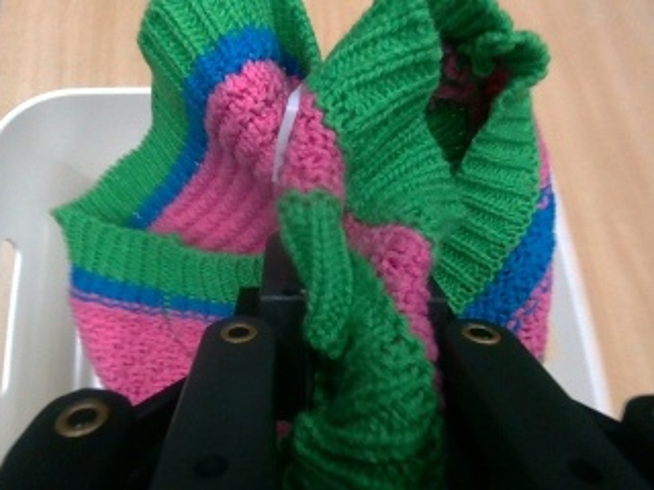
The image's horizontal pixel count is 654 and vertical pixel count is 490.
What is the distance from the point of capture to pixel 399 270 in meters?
0.08

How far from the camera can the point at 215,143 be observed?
0.10 m

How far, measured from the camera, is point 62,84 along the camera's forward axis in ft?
0.94

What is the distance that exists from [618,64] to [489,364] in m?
0.47

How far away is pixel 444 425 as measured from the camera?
0.07 m

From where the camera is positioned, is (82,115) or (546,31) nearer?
(82,115)

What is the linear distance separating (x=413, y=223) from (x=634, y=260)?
1.184 ft

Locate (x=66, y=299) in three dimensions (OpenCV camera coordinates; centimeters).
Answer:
(-15.3, 3.2, 24.7)

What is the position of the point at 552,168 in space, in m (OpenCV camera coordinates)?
(0.182, -0.062, 0.376)

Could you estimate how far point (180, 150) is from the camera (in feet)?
0.37

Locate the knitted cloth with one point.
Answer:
(389, 192)

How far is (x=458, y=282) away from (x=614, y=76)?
1.406 ft

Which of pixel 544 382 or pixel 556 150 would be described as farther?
pixel 556 150

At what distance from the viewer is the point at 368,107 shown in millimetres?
85

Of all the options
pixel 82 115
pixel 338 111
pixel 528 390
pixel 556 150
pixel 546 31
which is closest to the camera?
pixel 528 390

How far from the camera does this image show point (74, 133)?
8.99 inches

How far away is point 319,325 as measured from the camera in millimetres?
77

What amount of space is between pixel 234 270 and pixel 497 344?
0.07 m
